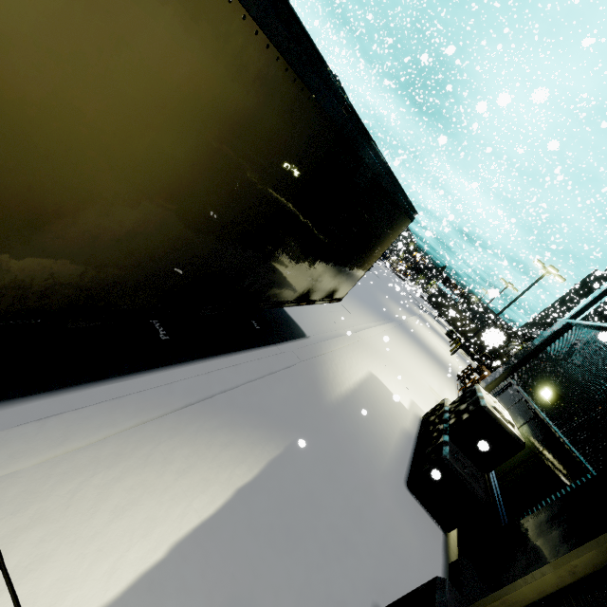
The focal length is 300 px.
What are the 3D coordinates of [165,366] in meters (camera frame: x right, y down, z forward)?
(-1.91, 0.87, 4.20)

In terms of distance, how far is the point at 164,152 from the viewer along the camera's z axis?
2.04 meters

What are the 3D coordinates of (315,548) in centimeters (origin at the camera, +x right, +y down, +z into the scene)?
(13, 273, 338)

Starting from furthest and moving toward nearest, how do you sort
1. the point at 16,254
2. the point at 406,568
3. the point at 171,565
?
the point at 406,568, the point at 171,565, the point at 16,254

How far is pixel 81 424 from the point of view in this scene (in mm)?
2725

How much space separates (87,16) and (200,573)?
3708 millimetres

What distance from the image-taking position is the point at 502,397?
9664 mm

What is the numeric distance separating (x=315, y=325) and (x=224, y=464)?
6.57 metres

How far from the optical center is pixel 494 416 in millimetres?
5895

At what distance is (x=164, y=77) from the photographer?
173 cm

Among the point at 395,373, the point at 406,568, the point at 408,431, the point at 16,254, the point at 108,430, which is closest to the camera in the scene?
the point at 16,254

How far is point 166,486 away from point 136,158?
9.17 feet

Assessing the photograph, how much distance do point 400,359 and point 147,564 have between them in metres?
11.8

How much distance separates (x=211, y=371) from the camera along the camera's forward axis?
4441mm

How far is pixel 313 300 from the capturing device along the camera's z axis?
6.46 meters

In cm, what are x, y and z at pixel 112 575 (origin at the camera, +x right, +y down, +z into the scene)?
(-136, 193, 216)

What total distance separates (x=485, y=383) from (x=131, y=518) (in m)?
11.7

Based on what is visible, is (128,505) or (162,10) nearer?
(162,10)

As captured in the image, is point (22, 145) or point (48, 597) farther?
point (48, 597)

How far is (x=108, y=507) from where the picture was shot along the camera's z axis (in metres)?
2.44

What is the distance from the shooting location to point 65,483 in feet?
7.76

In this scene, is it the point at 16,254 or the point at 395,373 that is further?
the point at 395,373

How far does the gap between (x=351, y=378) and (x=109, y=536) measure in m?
6.08
